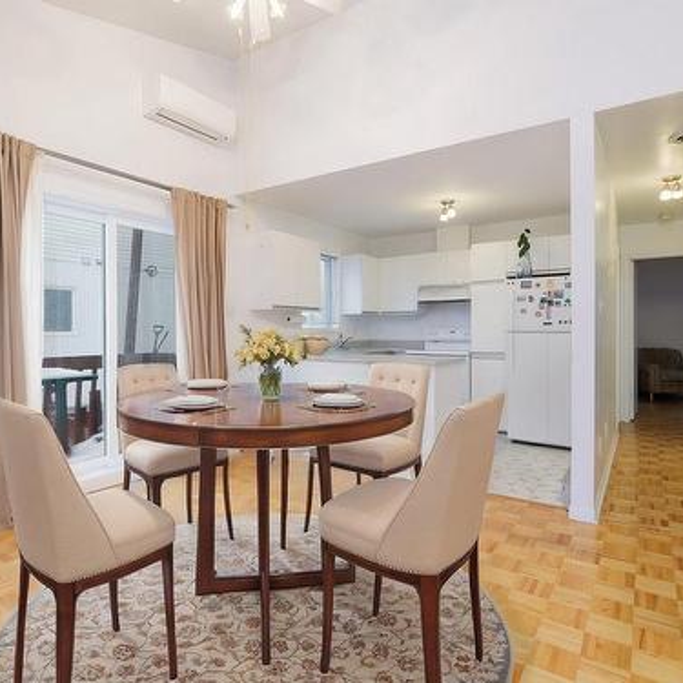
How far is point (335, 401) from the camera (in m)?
1.861
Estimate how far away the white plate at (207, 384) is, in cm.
244.5
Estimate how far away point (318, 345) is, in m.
4.355
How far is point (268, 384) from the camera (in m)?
2.080
